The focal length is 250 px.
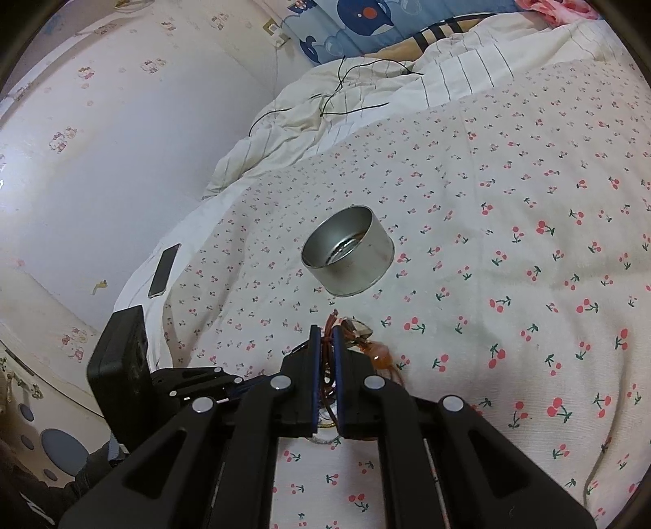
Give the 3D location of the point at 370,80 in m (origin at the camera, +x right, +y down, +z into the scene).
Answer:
(0.153, -0.680, 0.684)

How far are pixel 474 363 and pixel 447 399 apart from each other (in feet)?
0.33

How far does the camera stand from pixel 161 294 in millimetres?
468

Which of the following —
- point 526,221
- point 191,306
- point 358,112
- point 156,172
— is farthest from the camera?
point 156,172

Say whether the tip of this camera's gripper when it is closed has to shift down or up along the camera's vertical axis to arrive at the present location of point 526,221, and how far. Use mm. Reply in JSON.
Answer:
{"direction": "up", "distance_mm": 83}

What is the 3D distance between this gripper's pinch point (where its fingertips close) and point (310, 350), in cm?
3.1

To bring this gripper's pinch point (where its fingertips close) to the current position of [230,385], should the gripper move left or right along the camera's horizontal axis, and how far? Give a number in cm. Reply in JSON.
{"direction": "left", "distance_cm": 8.3}

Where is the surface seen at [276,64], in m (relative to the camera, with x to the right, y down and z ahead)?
(-0.230, -0.955, 0.835)

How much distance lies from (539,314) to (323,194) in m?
0.41

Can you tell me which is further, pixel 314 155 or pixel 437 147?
pixel 314 155

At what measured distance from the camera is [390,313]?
22.4 centimetres

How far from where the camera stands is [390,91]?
1.897ft

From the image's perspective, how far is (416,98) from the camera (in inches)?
17.67

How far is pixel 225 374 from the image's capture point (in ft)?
0.67

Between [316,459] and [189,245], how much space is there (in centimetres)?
56.0

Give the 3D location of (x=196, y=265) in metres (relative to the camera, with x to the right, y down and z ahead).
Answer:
(-0.281, -0.016, 0.491)

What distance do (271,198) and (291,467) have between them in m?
0.61

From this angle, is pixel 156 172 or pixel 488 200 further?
pixel 156 172

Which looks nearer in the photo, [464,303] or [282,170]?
[464,303]

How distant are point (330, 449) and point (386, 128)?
55.2 centimetres

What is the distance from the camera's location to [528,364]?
0.374 feet

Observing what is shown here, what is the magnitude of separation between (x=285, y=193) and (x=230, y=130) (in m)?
0.53

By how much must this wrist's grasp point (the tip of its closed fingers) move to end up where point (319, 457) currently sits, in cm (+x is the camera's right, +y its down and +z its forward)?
(-0.7, 11.9, 4.0)

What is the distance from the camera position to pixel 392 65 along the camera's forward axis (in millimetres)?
633

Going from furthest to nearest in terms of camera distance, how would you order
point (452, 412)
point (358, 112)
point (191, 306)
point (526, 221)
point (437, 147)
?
point (358, 112), point (191, 306), point (437, 147), point (526, 221), point (452, 412)

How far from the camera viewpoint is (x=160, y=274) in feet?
1.75

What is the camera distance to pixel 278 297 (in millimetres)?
377
